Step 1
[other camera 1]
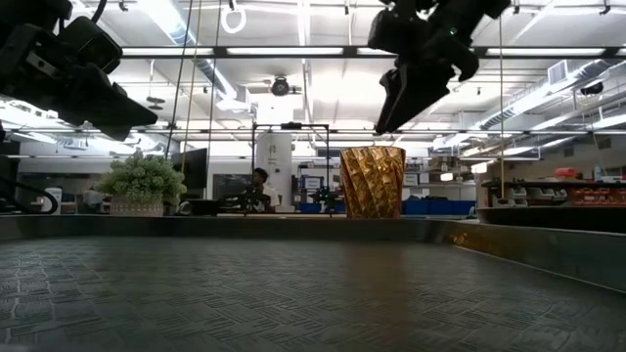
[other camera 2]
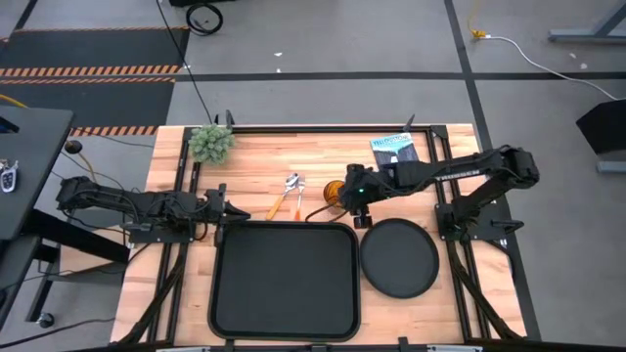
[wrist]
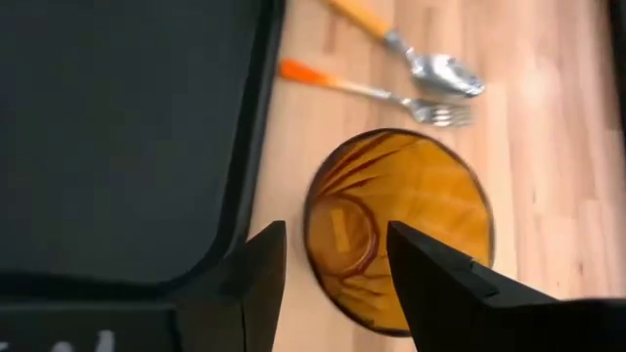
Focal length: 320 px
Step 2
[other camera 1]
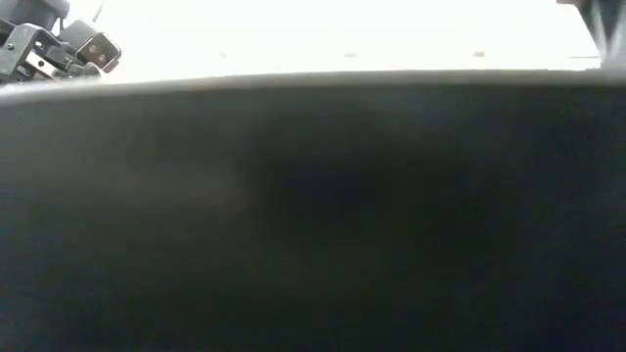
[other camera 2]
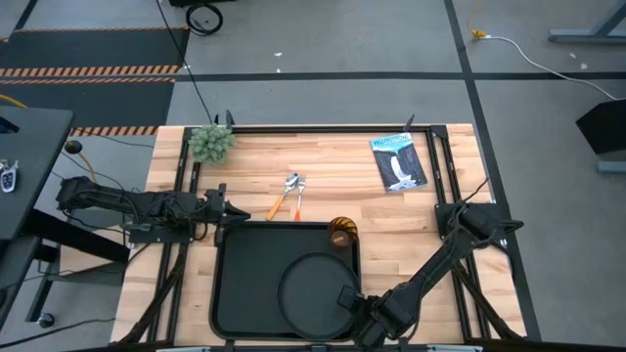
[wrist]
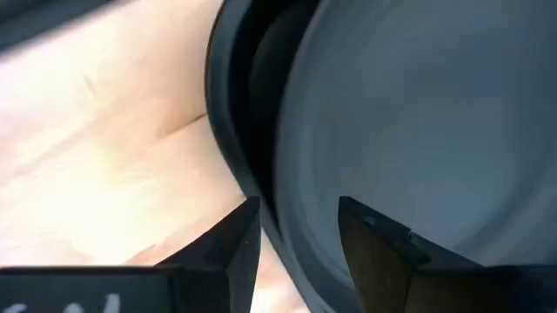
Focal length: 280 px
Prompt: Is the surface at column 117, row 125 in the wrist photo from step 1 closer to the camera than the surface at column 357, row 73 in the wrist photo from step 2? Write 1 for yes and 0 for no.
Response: 0

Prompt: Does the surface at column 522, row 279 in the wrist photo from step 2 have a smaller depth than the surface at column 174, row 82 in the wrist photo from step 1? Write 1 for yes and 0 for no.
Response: 1

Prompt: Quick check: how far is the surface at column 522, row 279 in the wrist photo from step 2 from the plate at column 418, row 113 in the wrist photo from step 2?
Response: 14.6 cm.

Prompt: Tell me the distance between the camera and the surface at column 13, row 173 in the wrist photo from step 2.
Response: 11.9 cm.

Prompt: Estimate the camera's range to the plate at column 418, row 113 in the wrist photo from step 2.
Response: 16.6 cm.

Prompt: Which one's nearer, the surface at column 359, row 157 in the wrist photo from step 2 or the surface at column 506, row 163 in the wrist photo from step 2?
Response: The surface at column 359, row 157 in the wrist photo from step 2.

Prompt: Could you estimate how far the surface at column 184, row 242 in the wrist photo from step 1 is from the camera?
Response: 22.4 cm.

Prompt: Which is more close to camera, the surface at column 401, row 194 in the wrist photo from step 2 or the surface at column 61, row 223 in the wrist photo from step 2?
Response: The surface at column 61, row 223 in the wrist photo from step 2.

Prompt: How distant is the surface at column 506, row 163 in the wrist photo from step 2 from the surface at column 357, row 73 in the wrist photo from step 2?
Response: 13.9 cm.

